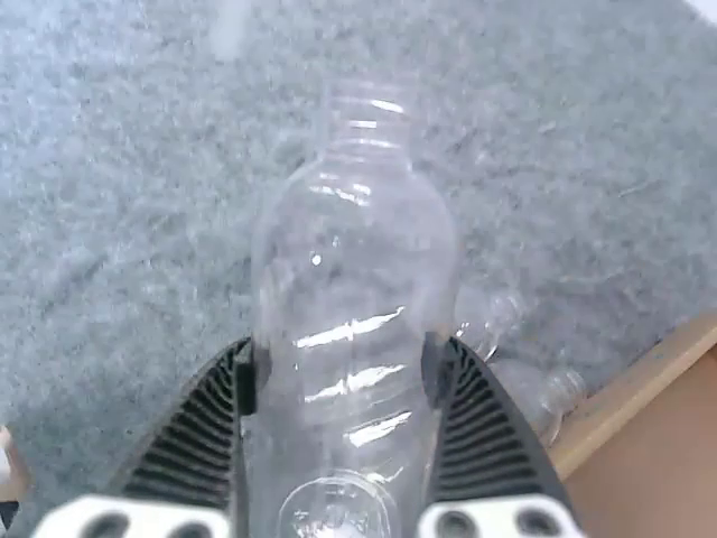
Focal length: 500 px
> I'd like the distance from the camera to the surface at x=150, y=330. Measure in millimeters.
232 mm
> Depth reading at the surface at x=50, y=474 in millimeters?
205 mm
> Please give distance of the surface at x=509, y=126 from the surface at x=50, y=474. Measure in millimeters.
293 mm
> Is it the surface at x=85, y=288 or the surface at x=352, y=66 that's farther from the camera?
The surface at x=352, y=66
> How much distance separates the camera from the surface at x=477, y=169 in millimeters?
292 mm
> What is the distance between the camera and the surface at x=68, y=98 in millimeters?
272 mm
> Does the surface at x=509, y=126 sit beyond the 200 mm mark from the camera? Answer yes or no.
Yes
